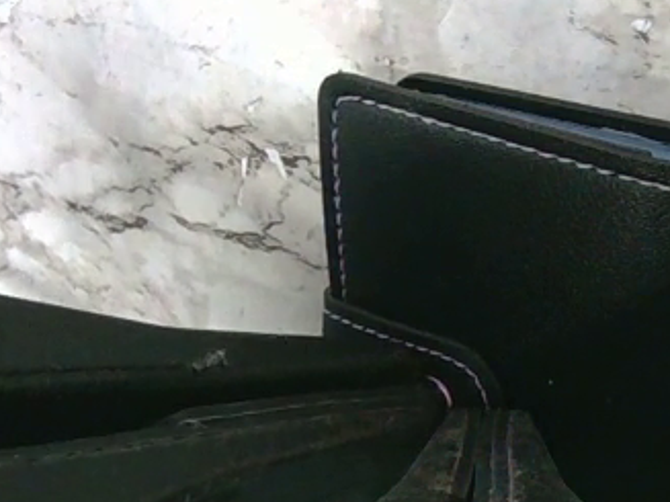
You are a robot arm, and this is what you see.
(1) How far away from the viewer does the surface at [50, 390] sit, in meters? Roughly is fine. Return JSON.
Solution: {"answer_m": 0.12}
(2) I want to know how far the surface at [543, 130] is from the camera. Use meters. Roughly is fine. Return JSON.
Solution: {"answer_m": 0.12}
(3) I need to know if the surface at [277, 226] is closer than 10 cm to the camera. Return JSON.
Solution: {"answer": false}
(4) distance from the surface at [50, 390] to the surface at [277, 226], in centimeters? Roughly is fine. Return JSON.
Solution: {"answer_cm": 8}
